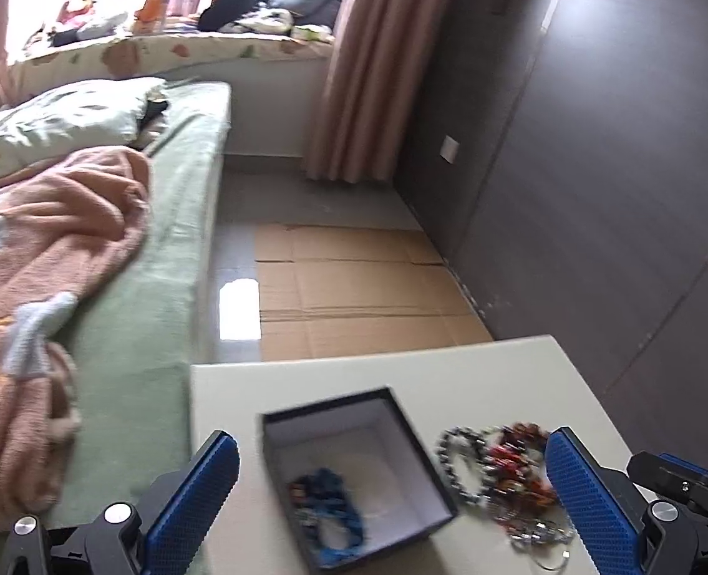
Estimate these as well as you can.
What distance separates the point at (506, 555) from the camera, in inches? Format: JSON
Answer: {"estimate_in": 9.4}
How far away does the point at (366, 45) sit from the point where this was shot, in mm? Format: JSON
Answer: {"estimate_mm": 1323}
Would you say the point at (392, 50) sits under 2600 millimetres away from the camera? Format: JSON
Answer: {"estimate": true}
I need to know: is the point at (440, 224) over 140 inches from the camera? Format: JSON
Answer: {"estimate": false}
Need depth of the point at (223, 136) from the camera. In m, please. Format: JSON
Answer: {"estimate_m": 1.068}
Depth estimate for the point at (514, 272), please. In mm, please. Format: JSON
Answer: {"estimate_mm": 1051}
